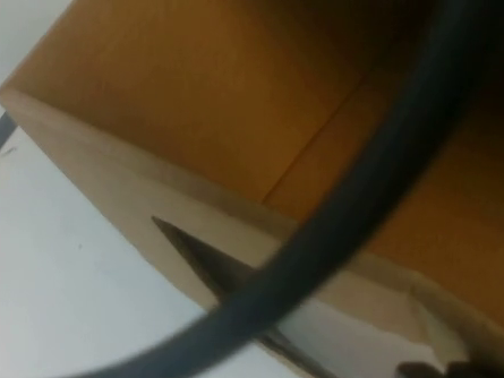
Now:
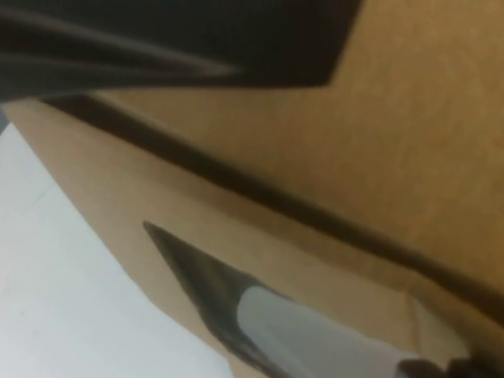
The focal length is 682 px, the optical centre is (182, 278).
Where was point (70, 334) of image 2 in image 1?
[129, 264]
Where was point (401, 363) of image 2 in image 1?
on the gripper
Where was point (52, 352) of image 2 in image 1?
[111, 281]
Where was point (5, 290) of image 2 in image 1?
[61, 226]
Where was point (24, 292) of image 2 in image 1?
[80, 228]
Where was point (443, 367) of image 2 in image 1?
on the gripper
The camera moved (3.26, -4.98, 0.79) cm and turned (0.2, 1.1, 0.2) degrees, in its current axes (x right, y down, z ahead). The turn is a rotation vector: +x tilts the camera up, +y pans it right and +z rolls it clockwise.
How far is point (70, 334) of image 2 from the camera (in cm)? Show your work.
Same point in image 1: (129, 264)
Lens distortion: small
Corrected for the turn = (129, 264) rotated by (-0.2, -1.1, -0.2) degrees = (116, 267)
Disparity in y = 267 - 334 = -67 px
Pixels from centre = 267 - 278 = -11 px
Depth = (focal length * move down - pixels from centre * move ahead) / disparity = (682 * (-4.98) - (-11) * 0.79) / (-67) = (-3396.36 - (-8.69)) / (-67) = -3387.67 / (-67) = 50.6 cm
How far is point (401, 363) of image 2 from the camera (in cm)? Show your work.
Same point in image 1: it moves with the camera, so can't triangulate
Estimated depth ~ 11.6 cm
